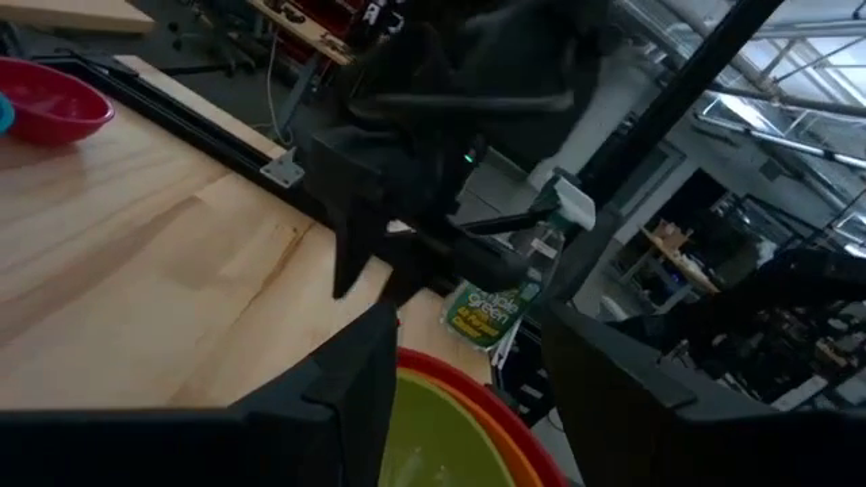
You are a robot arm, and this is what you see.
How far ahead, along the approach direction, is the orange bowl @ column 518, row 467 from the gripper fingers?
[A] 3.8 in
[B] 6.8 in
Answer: [B]
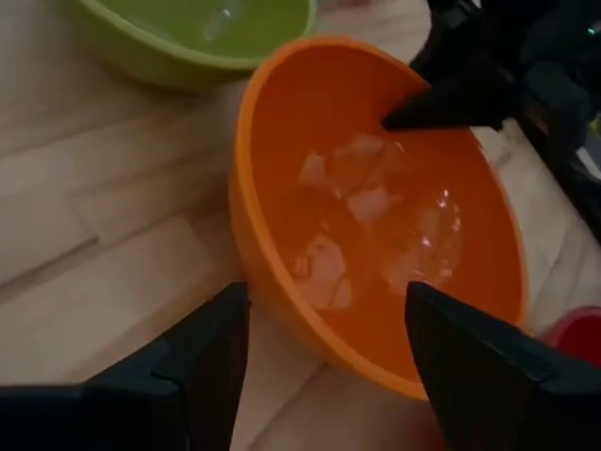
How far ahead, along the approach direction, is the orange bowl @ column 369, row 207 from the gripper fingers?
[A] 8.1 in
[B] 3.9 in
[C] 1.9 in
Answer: [A]
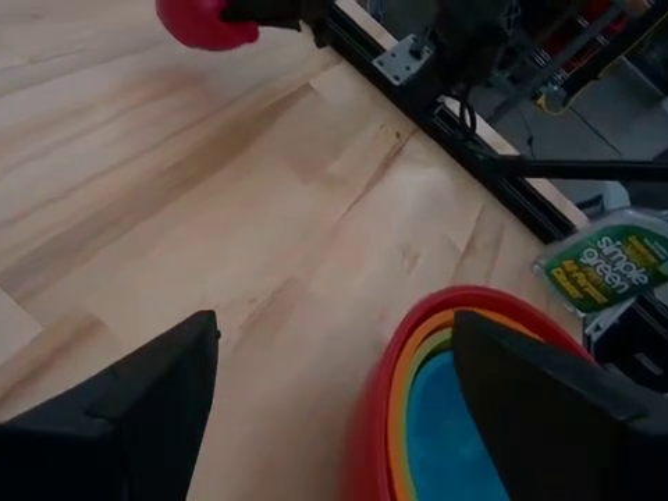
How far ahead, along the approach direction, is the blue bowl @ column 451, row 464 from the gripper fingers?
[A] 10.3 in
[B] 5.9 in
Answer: [B]
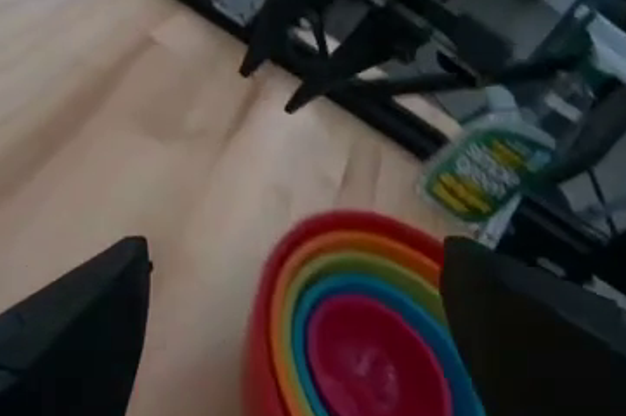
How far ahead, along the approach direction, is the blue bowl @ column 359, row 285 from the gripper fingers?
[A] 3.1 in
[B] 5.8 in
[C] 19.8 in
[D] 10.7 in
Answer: [D]
